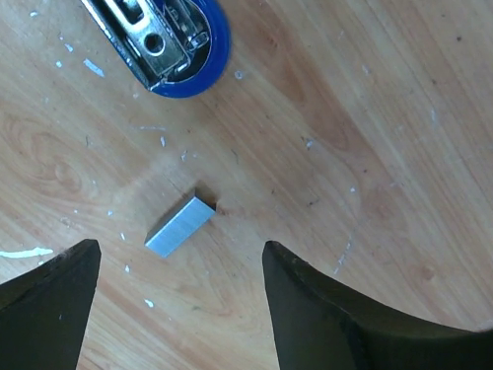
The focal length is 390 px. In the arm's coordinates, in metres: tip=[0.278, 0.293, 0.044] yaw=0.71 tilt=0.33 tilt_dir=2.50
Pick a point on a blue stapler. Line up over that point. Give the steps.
Blue stapler: pixel (161, 16)
Spot straight below the gripper: (185, 218)
Offset right in the picture ≈ -0.003 m
Offset up in the picture ≈ 0.084 m
Picture right, in the arm's axes = (cos(yaw), sin(yaw)) = (cos(0.71), sin(0.71)) = (0.758, 0.652)
Picture up, in the arm's axes = (-sin(yaw), cos(yaw)) = (-0.652, 0.758)
Move = offset right * picture right + offset up * picture up = -0.003 * (0.758, 0.652) + 0.084 * (-0.652, 0.758) = (-0.057, 0.062) m
Goal = tip + move = (0.278, 0.293) + (-0.057, 0.062) = (0.221, 0.355) m
Distance to move = sqrt((-0.057)^2 + 0.062^2) = 0.084 m
Lined up before the move (within 0.02 m)? 0.084 >= 0.02, so no
